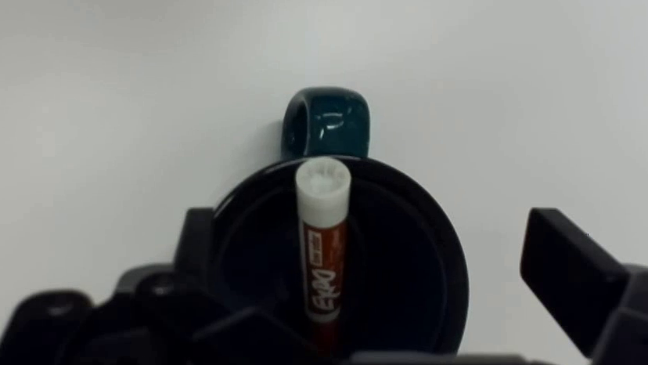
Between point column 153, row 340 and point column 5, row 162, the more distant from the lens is point column 5, row 162.
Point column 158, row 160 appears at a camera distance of 28.0 centimeters.
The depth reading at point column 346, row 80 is 30.4 centimeters.
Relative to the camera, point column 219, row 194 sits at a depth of 28.8 centimeters.
